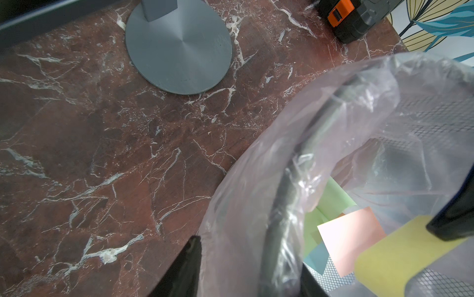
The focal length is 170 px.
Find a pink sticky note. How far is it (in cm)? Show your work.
Pixel: (353, 232)
Opposite edges: (328, 252), (381, 227)
Size in the image = √((381 - 328)² + (252 - 227)²) = 59 px
Actual size ≈ 7.1 cm
Depth = focal length · actual size / size in the image = 170 · 7.1 / 59 = 20.5 cm
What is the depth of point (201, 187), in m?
0.315
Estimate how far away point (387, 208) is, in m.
0.190
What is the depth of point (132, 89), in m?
0.304
